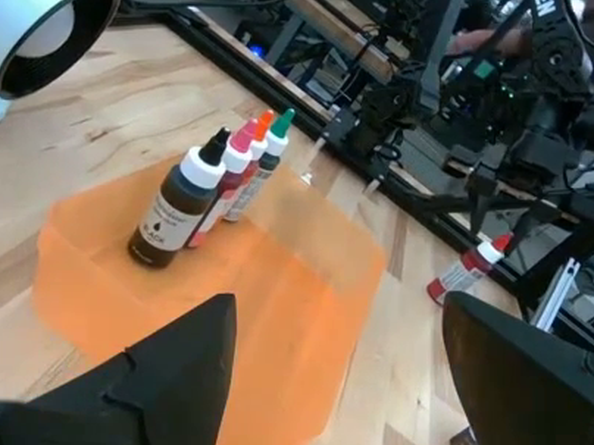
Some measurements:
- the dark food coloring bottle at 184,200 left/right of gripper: Left.
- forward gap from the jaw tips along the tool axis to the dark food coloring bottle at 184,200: 22 centimetres.
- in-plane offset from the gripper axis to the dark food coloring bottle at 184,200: Left: 9 centimetres and down: 3 centimetres.
